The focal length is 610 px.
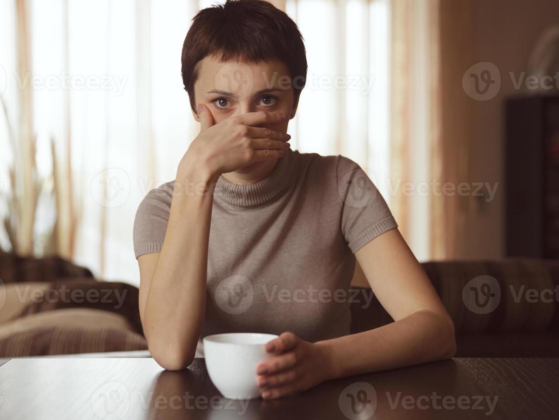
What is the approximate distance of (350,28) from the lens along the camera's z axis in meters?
4.20

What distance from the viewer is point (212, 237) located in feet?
4.25

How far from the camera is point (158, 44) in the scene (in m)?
3.90

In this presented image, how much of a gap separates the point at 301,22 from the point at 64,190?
1911 mm

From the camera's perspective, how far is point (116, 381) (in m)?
0.88

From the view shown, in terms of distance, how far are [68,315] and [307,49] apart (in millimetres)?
2606

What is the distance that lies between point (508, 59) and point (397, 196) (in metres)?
1.39

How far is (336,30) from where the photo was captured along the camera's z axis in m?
4.13

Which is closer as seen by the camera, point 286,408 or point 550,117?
point 286,408

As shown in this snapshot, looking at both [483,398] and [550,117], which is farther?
[550,117]

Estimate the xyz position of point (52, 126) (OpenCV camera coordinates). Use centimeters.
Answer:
(-140, -52, 374)

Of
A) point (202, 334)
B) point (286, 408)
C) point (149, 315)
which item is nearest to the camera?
point (286, 408)

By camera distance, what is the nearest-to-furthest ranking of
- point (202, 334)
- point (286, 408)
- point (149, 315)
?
point (286, 408), point (149, 315), point (202, 334)

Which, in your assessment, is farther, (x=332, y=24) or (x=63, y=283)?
(x=332, y=24)

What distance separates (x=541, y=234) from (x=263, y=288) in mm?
3526

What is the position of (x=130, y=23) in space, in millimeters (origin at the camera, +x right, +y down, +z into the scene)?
(-949, -1186, 3845)

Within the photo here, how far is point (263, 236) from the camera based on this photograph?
1295mm

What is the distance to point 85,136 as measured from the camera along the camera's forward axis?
3.78 metres

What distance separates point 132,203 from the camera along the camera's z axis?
153 inches

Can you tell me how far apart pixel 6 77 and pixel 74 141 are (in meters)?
0.55

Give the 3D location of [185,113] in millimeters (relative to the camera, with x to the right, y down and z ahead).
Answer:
(-612, -620, 3932)

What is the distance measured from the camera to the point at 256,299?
1.23 m

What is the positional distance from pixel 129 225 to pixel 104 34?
48.0 inches
